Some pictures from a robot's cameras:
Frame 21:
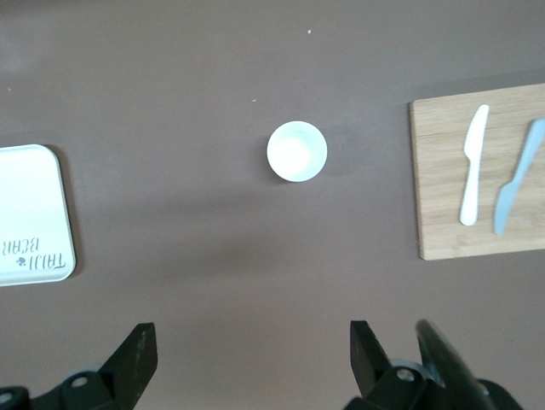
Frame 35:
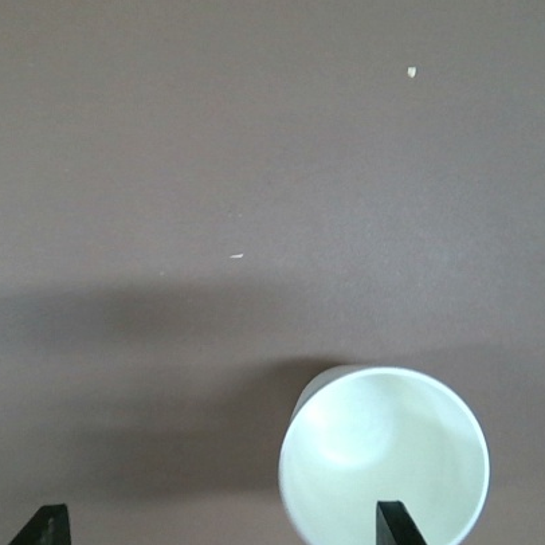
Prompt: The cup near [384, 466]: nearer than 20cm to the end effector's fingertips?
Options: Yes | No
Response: Yes

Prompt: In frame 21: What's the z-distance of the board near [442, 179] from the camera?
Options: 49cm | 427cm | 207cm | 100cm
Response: 49cm

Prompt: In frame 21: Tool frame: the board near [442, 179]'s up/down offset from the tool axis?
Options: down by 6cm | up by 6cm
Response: up by 6cm

